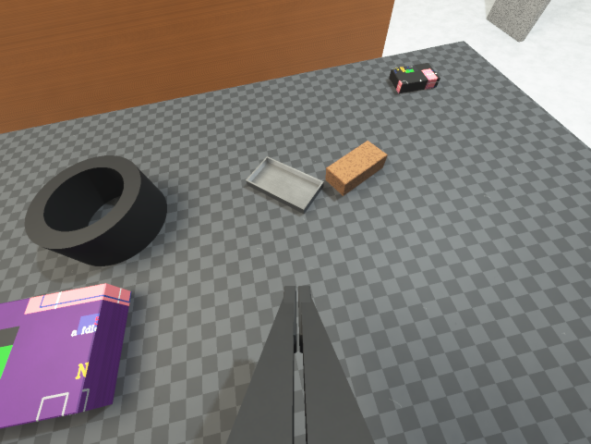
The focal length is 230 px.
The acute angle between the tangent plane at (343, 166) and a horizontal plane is 0°.
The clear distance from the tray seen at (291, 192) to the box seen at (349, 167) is 0.008 m.
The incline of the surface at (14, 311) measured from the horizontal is 0°.
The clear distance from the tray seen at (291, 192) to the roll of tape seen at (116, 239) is 0.097 m.
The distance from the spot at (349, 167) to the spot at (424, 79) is 0.205 m.
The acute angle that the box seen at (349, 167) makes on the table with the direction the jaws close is 36°.
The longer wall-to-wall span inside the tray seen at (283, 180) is 0.077 m.
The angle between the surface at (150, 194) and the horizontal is 90°.
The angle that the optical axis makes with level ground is 61°.
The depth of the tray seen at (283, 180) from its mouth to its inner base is 0.008 m.
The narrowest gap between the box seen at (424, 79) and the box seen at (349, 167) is 0.132 m.
